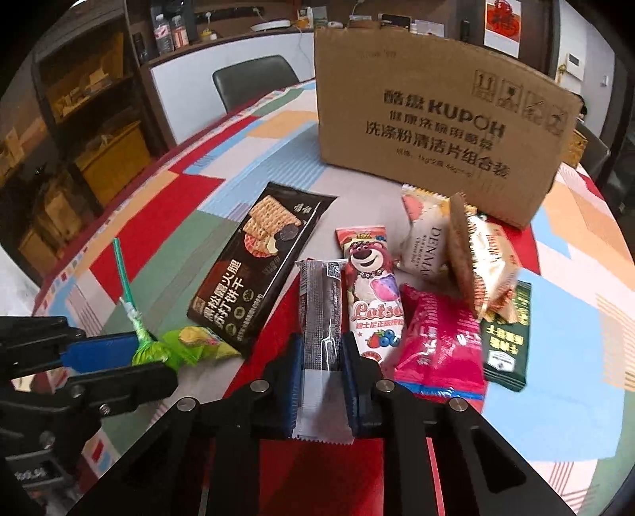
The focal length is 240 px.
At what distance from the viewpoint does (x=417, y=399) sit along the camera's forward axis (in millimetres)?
68

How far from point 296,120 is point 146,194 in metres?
0.265

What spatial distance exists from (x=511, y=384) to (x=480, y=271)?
8.4 cm

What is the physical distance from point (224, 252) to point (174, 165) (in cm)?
26.9

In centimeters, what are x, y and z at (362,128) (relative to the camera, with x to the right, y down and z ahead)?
(3.8, -13.2, 19.2)

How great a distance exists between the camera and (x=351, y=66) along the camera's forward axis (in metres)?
0.146

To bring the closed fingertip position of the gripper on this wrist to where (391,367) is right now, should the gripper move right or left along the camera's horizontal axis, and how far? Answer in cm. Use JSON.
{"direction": "right", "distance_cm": 3.7}

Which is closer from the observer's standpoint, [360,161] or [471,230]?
[471,230]

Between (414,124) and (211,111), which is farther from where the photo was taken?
(211,111)

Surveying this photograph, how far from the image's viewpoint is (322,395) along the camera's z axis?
9.5cm

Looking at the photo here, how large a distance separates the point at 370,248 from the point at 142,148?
3.717ft

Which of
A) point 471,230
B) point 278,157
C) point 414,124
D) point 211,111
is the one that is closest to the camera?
point 471,230

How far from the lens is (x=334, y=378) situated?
9.8 cm

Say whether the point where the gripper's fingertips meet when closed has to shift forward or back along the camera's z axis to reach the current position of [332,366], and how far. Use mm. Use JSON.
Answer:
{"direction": "back", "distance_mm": 29}

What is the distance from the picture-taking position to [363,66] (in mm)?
142

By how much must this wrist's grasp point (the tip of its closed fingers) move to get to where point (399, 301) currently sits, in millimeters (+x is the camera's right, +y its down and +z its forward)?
(47, -20, 16)

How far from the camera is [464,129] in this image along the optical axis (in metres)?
0.144

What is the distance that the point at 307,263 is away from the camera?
0.139 meters

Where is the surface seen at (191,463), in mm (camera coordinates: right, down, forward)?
(-35, 51, 44)

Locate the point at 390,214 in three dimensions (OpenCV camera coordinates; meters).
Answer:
(0.060, -0.050, 0.201)

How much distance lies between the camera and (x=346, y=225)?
19.7 centimetres

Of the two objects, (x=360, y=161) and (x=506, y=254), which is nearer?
(x=506, y=254)

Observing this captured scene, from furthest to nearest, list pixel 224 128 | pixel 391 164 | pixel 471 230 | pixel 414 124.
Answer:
pixel 224 128, pixel 391 164, pixel 414 124, pixel 471 230

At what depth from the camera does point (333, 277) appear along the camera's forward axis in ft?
0.418

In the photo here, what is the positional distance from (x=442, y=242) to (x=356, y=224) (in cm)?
8.2

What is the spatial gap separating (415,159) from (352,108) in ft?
0.238

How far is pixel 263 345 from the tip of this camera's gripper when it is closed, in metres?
0.041
